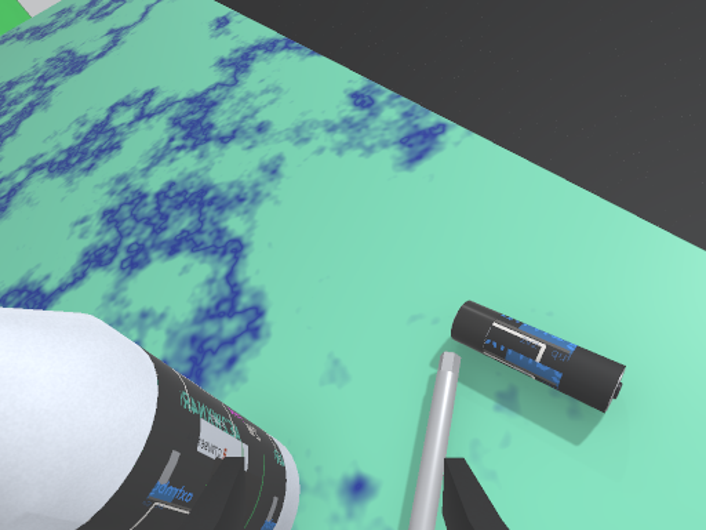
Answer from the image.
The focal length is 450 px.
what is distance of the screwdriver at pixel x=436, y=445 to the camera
0.186m
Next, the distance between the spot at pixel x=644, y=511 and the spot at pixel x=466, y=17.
1.985m
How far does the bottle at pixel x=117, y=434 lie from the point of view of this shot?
0.115m
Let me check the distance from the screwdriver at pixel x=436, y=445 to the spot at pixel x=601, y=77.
1.493m
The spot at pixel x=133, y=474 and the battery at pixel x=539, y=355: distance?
0.155m
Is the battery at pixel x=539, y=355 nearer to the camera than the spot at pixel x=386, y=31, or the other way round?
the battery at pixel x=539, y=355
